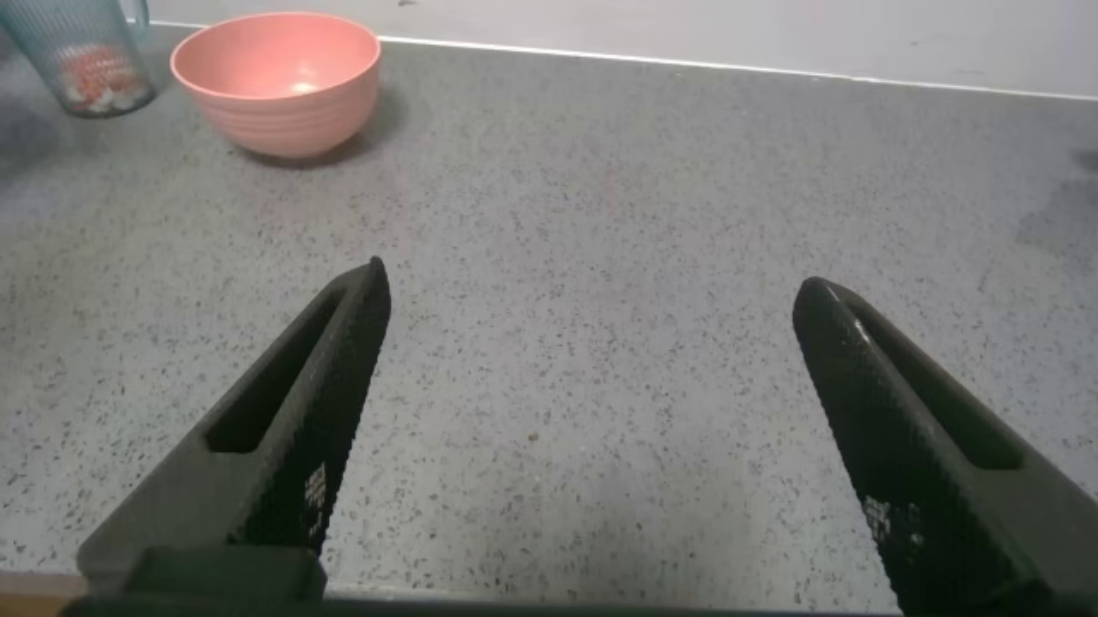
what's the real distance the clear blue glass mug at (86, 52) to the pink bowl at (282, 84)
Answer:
14.5 cm
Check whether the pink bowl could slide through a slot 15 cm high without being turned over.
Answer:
Yep
